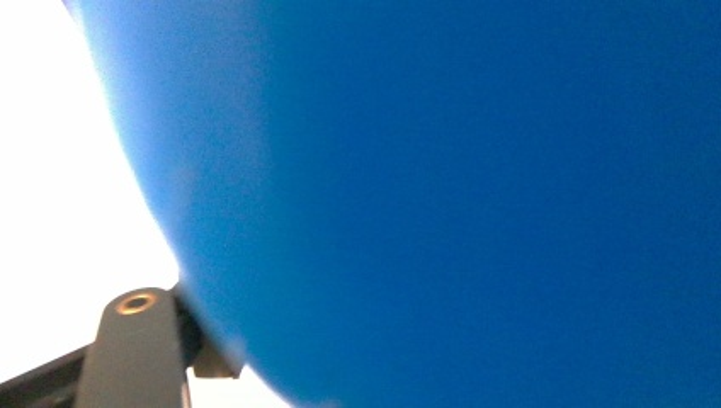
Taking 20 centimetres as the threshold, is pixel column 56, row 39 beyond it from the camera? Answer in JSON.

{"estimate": true}

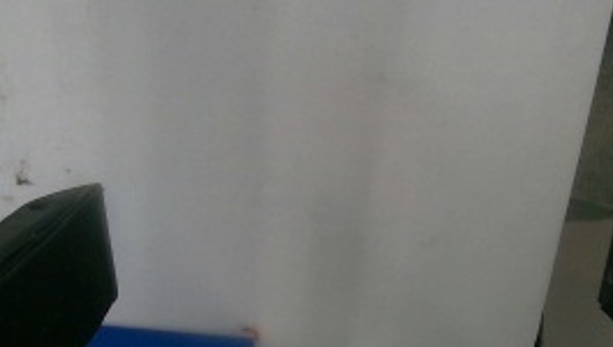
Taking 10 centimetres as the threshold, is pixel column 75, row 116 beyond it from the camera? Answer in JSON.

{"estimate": true}

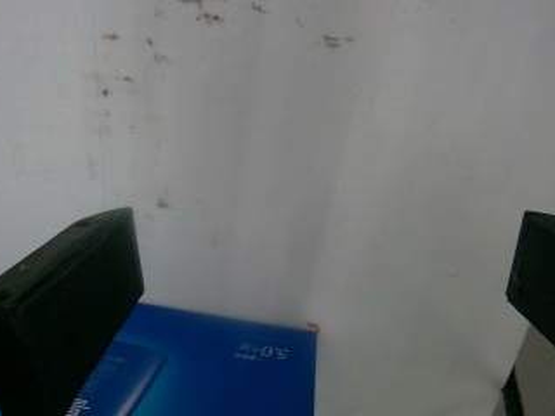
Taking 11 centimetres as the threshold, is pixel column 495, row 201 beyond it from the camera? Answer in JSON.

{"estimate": true}

